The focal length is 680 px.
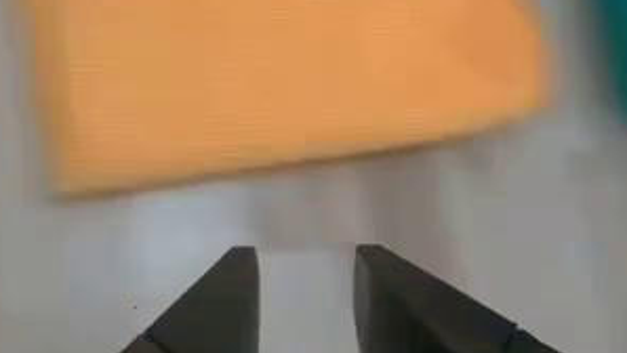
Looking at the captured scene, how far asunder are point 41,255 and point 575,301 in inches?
8.44

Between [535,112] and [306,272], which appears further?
[535,112]

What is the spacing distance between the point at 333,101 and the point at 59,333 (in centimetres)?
12.0

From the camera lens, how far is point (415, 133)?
0.259m

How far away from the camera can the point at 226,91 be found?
0.227 metres

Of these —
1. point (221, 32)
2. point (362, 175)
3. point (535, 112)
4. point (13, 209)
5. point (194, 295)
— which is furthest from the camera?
point (535, 112)

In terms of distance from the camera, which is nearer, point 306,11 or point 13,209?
point 13,209

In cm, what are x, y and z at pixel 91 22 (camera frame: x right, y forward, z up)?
(-7.2, 21.1, 5.0)

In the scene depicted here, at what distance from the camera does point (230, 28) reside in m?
0.234

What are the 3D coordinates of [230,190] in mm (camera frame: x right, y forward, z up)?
(-30, 236, -5)

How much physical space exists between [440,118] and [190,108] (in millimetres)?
98

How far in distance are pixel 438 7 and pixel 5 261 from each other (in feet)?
0.617

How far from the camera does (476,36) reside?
0.278 metres

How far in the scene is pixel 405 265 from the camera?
9.9 centimetres

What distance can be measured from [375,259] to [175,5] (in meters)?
0.155

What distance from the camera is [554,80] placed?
0.320 m

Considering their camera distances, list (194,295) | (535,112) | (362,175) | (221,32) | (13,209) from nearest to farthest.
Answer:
(194,295) < (13,209) < (221,32) < (362,175) < (535,112)

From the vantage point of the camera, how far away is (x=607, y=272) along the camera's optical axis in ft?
1.010

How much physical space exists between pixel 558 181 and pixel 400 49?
9.8 cm

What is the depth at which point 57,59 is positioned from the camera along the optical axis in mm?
206

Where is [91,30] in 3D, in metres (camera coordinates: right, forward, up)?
(-0.071, 0.210, 0.047)

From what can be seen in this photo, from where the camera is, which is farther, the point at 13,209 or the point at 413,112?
the point at 413,112

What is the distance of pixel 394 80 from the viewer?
0.259 meters
